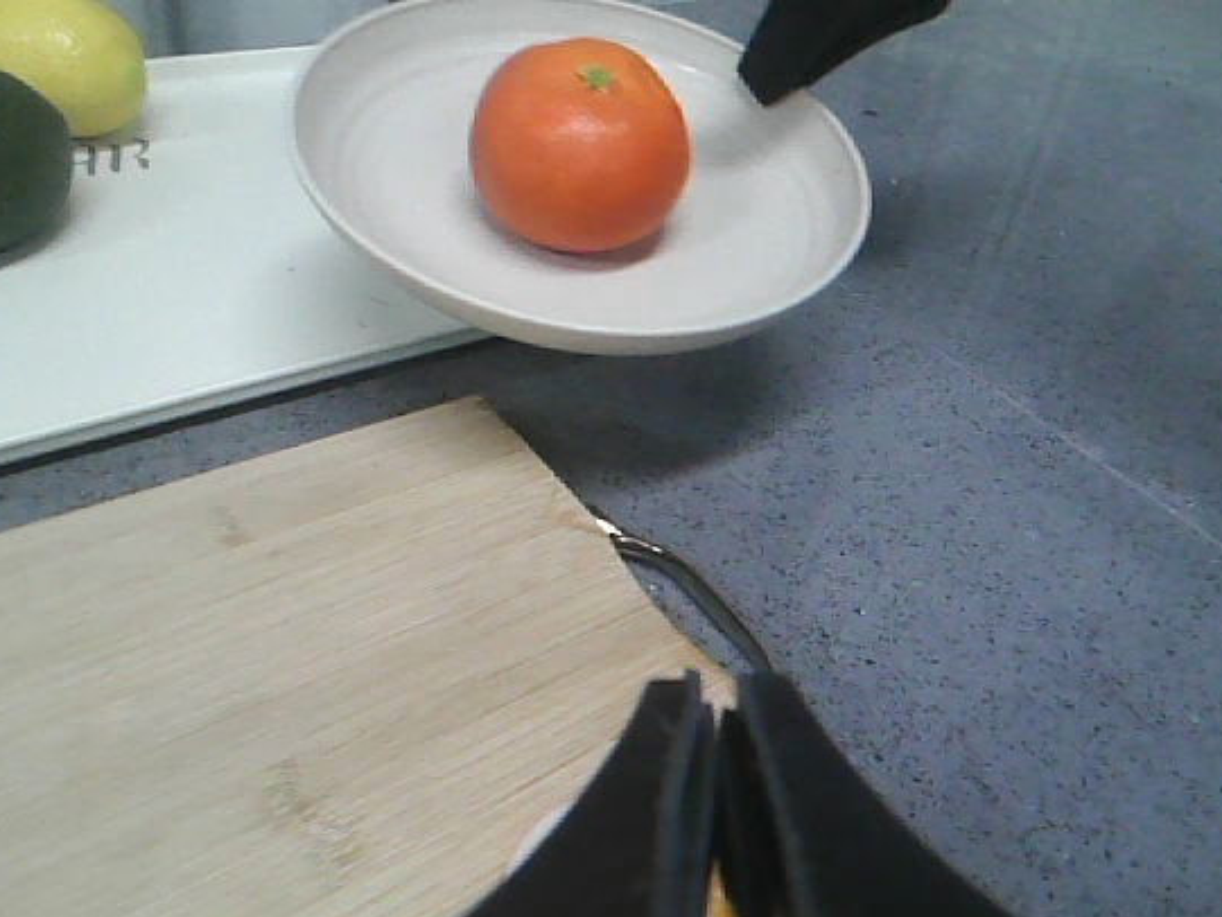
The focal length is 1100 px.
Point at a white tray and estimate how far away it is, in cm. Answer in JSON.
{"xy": [195, 287], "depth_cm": 43.0}
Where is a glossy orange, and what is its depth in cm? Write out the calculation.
Location: (581, 134)
Endpoints: (470, 145), (687, 145)
Apparent size = 687 - 470 = 217 px
Physical size: about 7.1 cm
Depth = focal length * physical size / apparent size = 1100 * 7.1 / 217 = 36.0 cm
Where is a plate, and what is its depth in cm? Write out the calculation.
Location: (766, 224)
Endpoints: (301, 177), (866, 177)
Apparent size = 866 - 301 = 565 px
Physical size: about 19.1 cm
Depth = focal length * physical size / apparent size = 1100 * 19.1 / 565 = 37.2 cm
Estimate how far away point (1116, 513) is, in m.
0.428
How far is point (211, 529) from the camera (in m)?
0.326
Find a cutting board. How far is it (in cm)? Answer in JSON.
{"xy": [303, 678], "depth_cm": 29.4}
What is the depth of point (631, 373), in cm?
44.4
